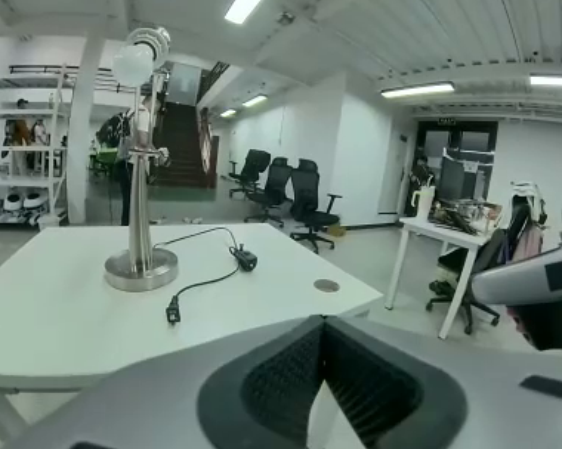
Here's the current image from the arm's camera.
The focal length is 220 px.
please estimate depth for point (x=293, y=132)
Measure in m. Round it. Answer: ~4.3 metres
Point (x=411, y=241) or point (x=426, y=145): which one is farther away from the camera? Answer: point (x=426, y=145)
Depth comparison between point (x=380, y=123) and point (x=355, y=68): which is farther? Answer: point (x=380, y=123)
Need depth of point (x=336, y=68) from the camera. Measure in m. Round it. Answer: ~3.2 metres
